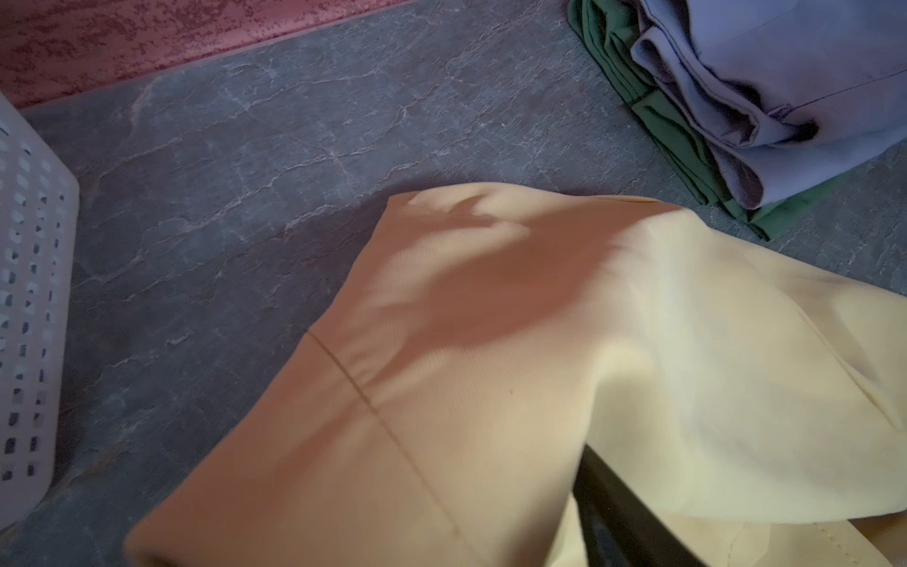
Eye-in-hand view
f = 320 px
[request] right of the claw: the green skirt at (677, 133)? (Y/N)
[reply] Y.
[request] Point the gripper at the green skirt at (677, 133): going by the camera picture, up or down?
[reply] up
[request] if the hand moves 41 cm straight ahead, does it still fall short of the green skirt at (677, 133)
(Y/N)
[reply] N.
